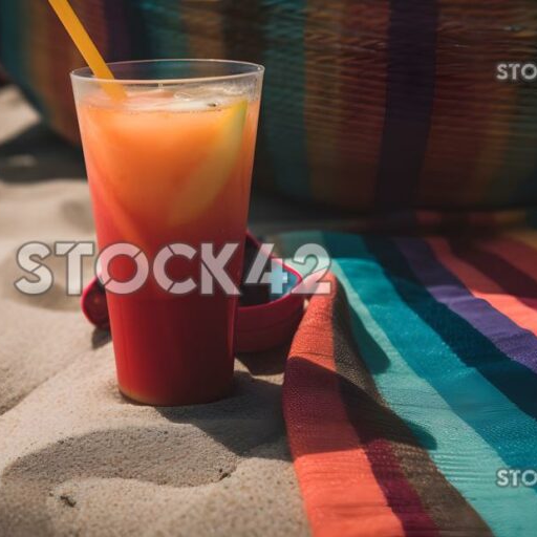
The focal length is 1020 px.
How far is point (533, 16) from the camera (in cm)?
61.1
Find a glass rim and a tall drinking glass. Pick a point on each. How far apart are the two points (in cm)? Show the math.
Glass rim: at (183, 80), depth ≈ 43.2 cm
Tall drinking glass: at (171, 202), depth ≈ 44.7 cm
Gap across the image ≈ 5.1 cm
Depth gap = 44.7 - 43.2 = 1.5 cm
Straight-line distance = √(gap across the image² + depth gap²) = √(5.1² + 1.5²) = 5.3 cm
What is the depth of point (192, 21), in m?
0.663
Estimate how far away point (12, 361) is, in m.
0.559
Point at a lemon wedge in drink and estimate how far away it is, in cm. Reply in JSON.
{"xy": [211, 167], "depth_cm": 44.4}
